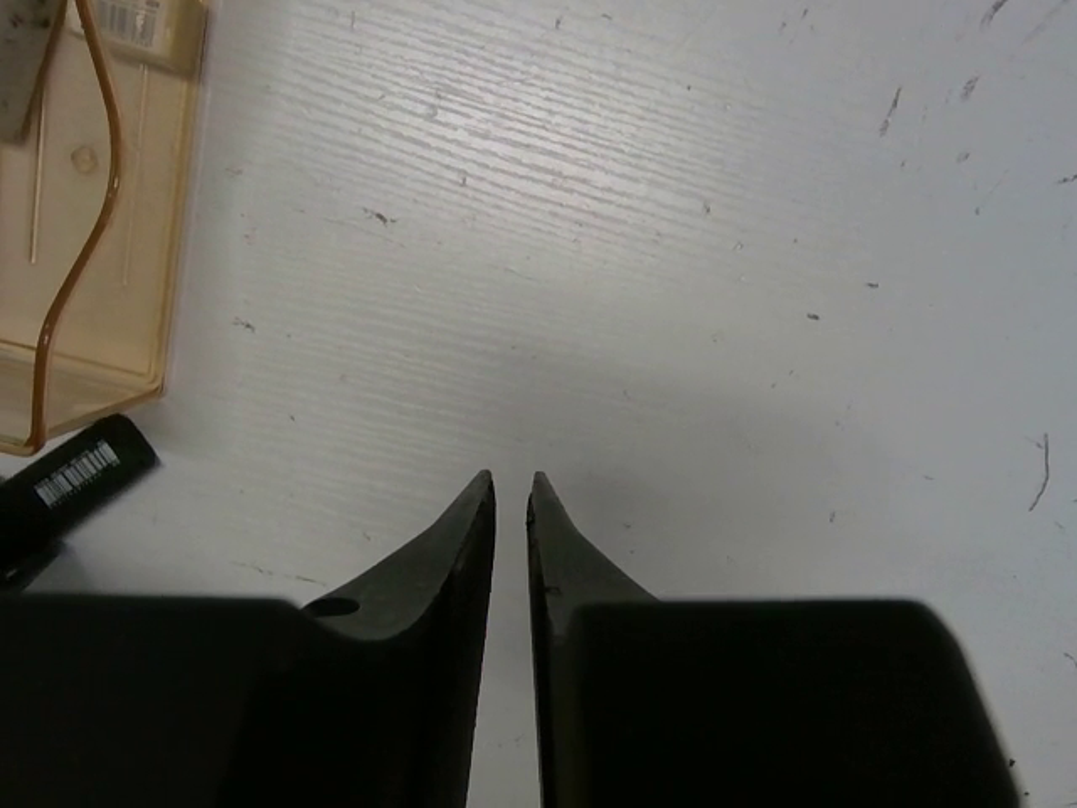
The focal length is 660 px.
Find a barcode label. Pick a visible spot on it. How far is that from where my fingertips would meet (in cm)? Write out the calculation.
Where the fingertips would meet: at (510, 487), depth ≈ 14.9 cm
Barcode label: at (84, 470), depth ≈ 23.4 cm
Ahead = object depth - fingertip depth = 23.4 - 14.9 = 8.5 cm
Right of the fingertips ≈ -15.6 cm
Down from the fingertips ≈ 0.4 cm
Distance = sqrt(ahead^2 + right^2 + down^2) = sqrt(8.5^2 + (-15.6)^2 + 0.4^2) = 17.8 cm
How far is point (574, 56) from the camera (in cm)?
21.0
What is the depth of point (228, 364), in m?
0.24
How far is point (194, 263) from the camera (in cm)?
22.9
